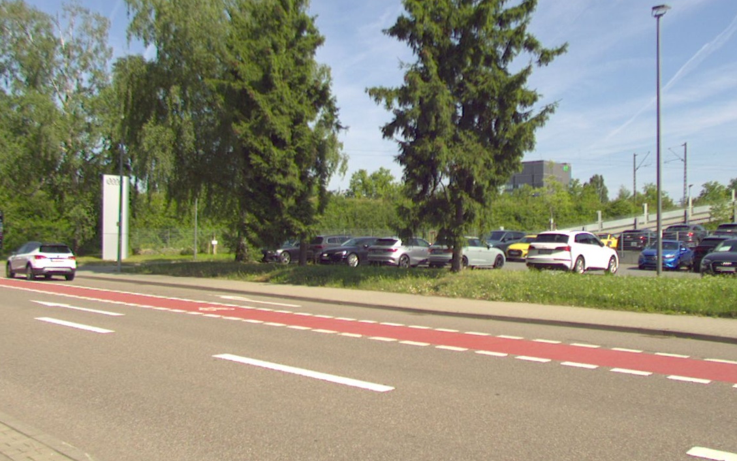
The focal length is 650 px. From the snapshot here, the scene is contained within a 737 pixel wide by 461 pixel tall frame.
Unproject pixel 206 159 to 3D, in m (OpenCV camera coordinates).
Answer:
(-7.08, -3.01, 28.67)

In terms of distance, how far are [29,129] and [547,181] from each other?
113 feet

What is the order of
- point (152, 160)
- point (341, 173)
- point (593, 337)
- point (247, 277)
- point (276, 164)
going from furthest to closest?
point (341, 173), point (152, 160), point (247, 277), point (276, 164), point (593, 337)

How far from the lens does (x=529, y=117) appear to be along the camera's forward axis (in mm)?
20265

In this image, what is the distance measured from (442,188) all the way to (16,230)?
169ft

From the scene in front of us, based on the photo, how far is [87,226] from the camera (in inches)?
2110

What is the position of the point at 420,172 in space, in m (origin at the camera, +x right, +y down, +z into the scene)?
(1.63, -1.77, 20.32)

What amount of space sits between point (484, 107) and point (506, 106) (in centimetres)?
109

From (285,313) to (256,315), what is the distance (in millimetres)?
836

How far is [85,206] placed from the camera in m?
46.1

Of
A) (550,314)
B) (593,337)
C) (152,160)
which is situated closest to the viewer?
(593,337)

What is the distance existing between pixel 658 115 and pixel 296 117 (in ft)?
42.1

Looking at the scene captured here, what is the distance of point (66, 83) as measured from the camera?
47.2 m

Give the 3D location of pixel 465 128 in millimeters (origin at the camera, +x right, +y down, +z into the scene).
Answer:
(3107, -3185, 20738)

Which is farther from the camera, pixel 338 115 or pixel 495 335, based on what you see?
pixel 338 115

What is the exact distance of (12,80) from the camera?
1931 inches

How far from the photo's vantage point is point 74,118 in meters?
43.9

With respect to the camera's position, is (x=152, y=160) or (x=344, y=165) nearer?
(x=152, y=160)

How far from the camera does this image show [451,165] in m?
20.1

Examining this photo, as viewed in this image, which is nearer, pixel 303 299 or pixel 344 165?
pixel 303 299

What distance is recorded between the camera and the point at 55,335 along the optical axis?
10.7 meters

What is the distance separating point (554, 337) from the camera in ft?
39.8

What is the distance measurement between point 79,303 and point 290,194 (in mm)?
9936
